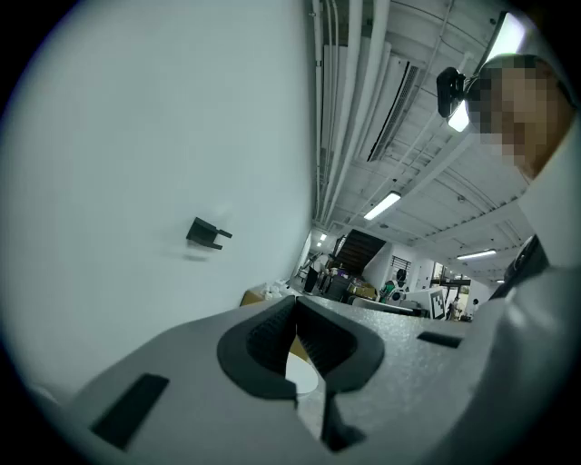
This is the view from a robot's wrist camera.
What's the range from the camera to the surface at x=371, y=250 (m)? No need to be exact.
Roughly 4.3m

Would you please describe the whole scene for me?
This is a wide-angle, fisheye view of an indoor workspace, with dark gripper jaws in the foreground and a plain pale wall on the left. A person with a blurred-out face is at the right edge, and assorted equipment and clutter can be seen in the background. Pipes and bright light fixtures run across the ceiling.

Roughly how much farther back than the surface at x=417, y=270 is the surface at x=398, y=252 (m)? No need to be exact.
Roughly 0.6m

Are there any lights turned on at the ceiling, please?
Yes, there are.

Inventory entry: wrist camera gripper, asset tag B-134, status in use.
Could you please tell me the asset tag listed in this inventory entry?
The asset tag listed is B-134.

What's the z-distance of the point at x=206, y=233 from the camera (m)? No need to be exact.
Roughly 0.6m

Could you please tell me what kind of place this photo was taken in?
It appears to be a large indoor workspace with a white wall and exposed pipes along the ceiling.

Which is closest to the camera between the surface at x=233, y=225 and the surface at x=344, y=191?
The surface at x=233, y=225

